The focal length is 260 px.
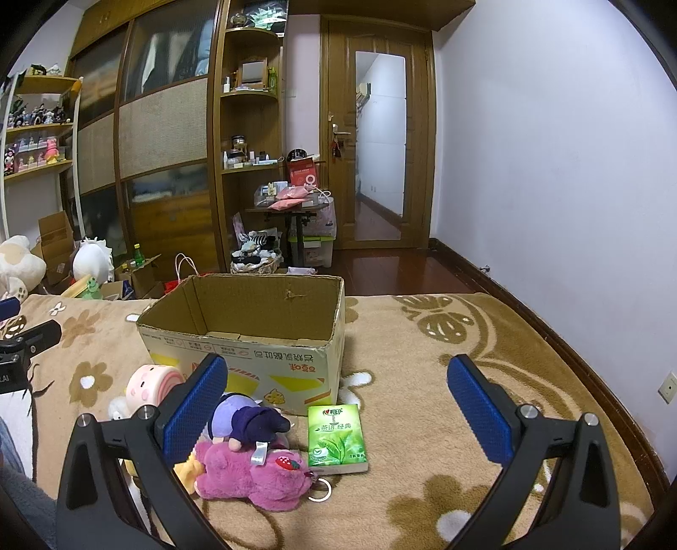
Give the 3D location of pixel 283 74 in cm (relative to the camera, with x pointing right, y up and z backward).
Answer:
(-34.3, 130.3, -124.0)

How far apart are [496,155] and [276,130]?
131.0cm

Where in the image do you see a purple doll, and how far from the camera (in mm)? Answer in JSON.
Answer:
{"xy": [246, 417], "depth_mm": 197}

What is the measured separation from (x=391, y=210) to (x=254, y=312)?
1.882 meters

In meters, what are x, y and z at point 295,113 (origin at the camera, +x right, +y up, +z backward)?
(-0.301, 1.214, -1.594)

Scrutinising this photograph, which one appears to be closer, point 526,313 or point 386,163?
point 526,313

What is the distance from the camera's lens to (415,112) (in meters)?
1.668

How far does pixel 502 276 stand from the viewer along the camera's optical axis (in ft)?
4.256

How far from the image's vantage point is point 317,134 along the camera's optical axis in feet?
5.530

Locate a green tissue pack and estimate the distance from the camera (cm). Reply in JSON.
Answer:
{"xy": [337, 436], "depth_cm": 21.3}

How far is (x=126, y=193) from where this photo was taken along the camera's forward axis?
1160 millimetres

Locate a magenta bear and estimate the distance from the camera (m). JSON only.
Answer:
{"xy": [254, 476], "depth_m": 0.162}

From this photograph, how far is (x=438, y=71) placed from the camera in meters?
1.505

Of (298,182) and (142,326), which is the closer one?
(142,326)

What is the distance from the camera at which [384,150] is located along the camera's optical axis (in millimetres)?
1837

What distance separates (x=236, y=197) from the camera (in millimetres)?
1420

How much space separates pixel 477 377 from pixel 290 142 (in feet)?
6.369

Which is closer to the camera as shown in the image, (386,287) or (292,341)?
(292,341)

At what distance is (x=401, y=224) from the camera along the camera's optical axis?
209.1 cm

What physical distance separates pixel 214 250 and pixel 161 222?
41.3cm

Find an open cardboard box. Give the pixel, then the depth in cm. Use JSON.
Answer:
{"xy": [241, 351], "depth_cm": 23.0}

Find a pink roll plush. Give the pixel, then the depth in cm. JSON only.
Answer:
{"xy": [148, 383], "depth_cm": 20.9}
